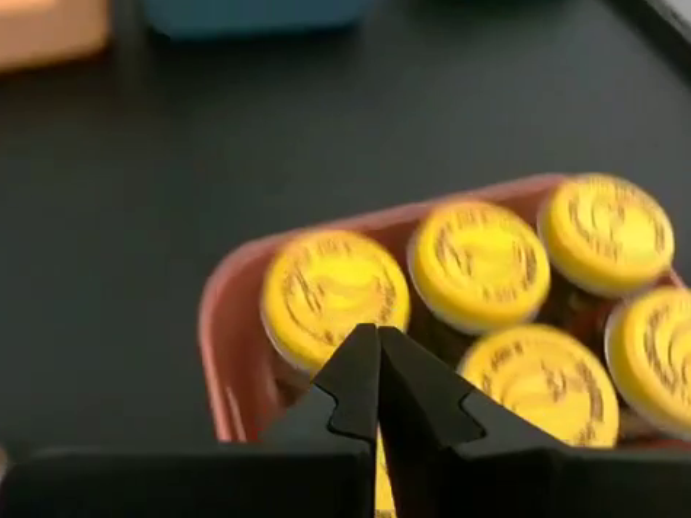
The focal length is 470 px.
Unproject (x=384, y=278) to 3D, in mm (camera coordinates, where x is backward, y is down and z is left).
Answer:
(-159, 7, -13)

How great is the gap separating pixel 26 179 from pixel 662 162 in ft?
1.486

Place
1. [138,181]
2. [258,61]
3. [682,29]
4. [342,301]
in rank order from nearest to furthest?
[342,301]
[138,181]
[258,61]
[682,29]

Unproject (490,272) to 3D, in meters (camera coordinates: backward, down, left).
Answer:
(-0.165, 0.005, -0.050)

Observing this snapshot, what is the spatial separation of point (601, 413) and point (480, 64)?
33.1 cm

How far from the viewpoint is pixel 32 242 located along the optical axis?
27.1 centimetres

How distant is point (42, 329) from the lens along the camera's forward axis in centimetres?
24.7

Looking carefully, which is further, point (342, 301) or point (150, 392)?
point (150, 392)

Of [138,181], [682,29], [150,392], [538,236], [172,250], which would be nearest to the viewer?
[538,236]

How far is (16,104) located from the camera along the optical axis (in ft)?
1.051

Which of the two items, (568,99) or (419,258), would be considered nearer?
(419,258)

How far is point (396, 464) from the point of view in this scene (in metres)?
0.085

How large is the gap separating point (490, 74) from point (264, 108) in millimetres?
192

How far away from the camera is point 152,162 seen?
30.9 cm

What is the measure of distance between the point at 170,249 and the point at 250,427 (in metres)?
0.126

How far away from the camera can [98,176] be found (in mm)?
299

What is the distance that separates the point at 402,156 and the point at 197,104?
153 millimetres

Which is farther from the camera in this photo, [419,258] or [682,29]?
[682,29]

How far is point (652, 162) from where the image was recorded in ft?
1.198

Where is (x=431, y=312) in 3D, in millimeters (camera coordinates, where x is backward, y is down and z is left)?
(-170, 19, -31)

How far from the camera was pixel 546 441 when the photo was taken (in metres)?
0.057

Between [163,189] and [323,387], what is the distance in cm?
26.3

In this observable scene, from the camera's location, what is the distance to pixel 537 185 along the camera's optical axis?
23.1cm
